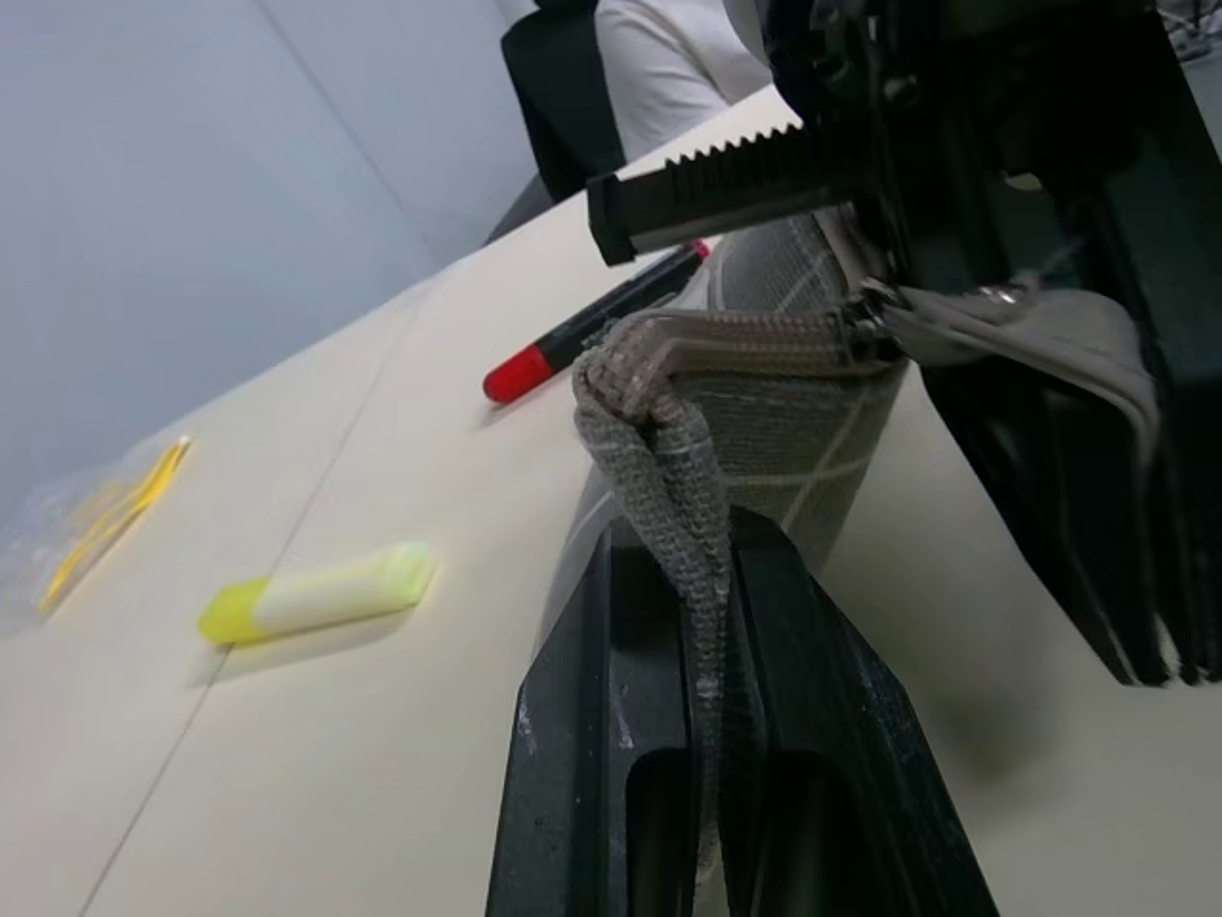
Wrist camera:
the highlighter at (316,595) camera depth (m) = 0.313
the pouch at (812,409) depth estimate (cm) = 9.6
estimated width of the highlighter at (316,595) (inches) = 0.9
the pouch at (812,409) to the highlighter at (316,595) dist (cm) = 26.9
